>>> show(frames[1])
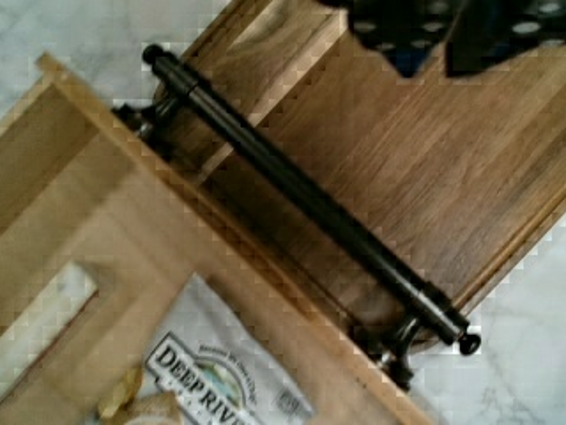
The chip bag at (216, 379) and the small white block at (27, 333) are 5.4 inches apart.
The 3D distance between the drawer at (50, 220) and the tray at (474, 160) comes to 13.3 inches.
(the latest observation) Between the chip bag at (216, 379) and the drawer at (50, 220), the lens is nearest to the chip bag.
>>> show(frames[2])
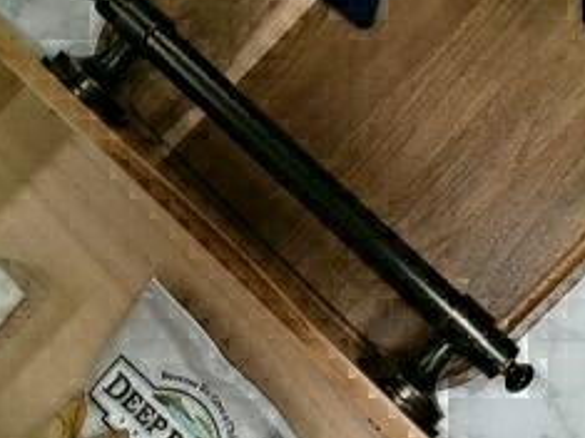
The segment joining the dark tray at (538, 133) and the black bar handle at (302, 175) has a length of 5.8 inches.
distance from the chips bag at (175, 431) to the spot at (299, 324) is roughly 4.0 inches
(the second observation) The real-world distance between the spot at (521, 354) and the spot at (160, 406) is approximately 8.0 inches.
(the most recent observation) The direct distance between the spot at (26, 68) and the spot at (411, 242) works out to 8.8 inches.
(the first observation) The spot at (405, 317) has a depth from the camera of 13.5 inches.
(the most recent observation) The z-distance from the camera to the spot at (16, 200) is 18.0 inches.
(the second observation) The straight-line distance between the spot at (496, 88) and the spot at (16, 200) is 11.3 inches.
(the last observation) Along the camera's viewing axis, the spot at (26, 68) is 14.8 inches out.
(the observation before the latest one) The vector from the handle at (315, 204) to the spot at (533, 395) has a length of 8.8 inches.
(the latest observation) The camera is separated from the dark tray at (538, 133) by 17.0 inches.
